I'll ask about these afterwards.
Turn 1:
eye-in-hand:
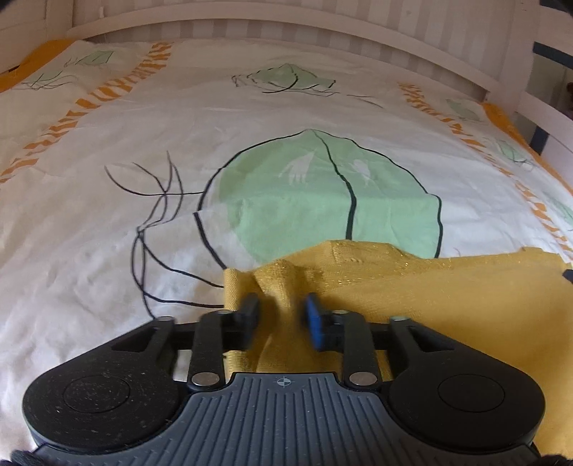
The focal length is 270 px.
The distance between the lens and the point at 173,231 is 179 millimeters.
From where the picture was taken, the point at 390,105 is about 532 millimeters away.
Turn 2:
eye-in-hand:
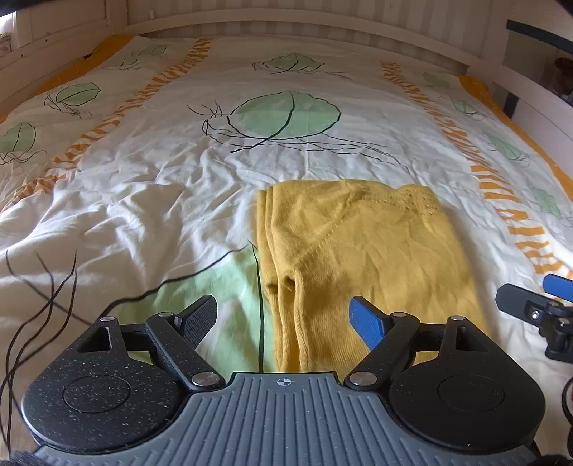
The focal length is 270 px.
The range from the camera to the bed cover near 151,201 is 289 millimeters.
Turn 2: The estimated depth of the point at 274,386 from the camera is 57 millimeters.
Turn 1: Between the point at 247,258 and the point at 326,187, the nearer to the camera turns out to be the point at 247,258.
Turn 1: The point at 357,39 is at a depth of 729 millimeters.
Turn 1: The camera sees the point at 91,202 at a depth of 185 millimeters.
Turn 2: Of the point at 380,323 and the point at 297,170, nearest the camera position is the point at 380,323.
